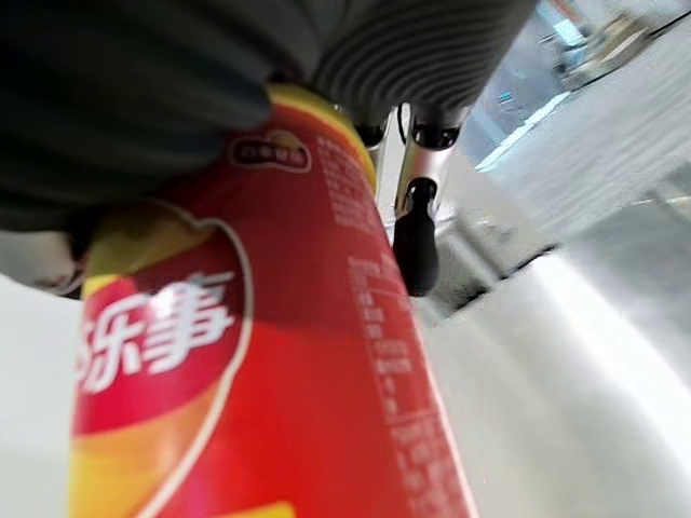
Range to pixel x=106, y=236? 6.3 centimetres
Could you estimate how far pixel x=236, y=186 is from the camera? 6.5 centimetres
how far away is pixel x=249, y=176 from the camera in this shot 6.7 centimetres
How far off is pixel x=343, y=206 from whoever took this picture? 7.5 centimetres
In this picture, how far from the camera is pixel x=348, y=178? 8.1 centimetres
